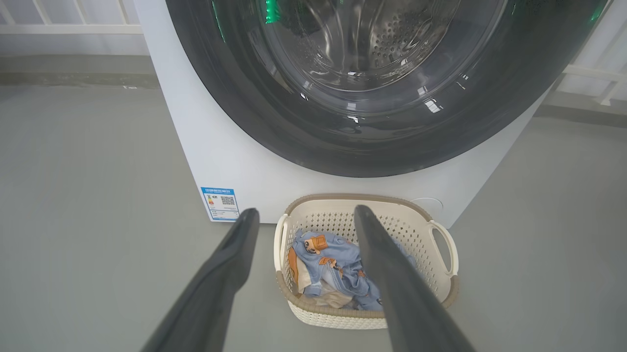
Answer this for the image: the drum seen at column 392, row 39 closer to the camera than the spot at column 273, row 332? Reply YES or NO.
YES
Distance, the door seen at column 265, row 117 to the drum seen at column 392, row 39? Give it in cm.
21.2 cm
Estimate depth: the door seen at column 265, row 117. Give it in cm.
34.4 cm
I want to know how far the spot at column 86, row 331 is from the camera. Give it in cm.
38.5 cm
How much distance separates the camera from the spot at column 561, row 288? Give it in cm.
49.0 cm
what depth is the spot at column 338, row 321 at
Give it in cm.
35.9 cm
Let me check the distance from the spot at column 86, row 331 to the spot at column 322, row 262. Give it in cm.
41.1 cm
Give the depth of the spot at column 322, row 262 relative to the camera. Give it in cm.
40.7 cm
